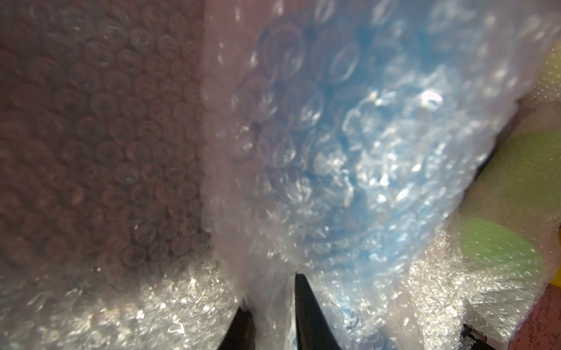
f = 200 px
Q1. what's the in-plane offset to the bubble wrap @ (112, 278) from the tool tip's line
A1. About 81 millimeters to the left and 2 millimeters up.

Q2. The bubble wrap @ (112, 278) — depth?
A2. The depth is 95 millimeters.

